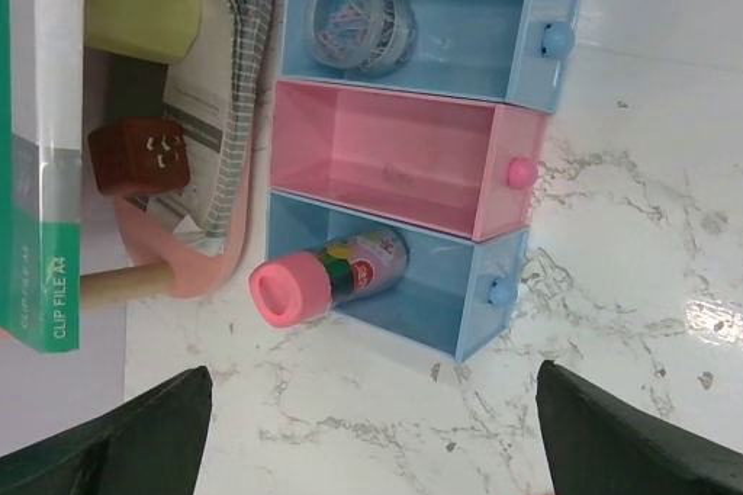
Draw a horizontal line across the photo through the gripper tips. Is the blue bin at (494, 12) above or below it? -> above
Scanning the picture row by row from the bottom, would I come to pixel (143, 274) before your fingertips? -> no
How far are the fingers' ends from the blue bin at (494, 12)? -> approx. 30.1 cm
